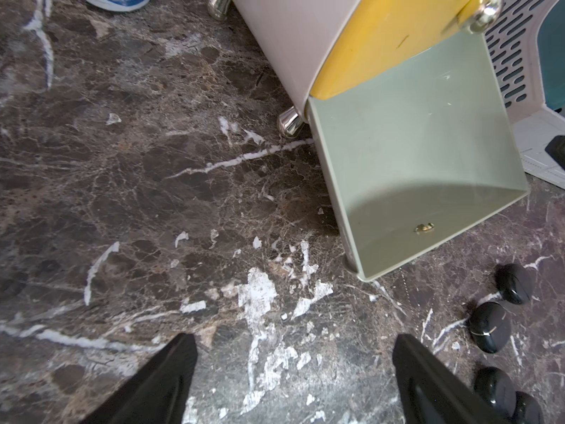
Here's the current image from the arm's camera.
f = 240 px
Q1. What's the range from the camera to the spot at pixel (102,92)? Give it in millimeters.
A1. 195

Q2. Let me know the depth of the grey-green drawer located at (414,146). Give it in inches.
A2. 9.1

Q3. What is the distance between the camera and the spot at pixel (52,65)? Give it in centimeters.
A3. 18.7

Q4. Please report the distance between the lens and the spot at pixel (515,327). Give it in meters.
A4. 0.308

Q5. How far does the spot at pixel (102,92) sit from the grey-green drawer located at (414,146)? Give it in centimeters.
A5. 27.8

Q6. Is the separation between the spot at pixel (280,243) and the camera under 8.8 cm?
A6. no

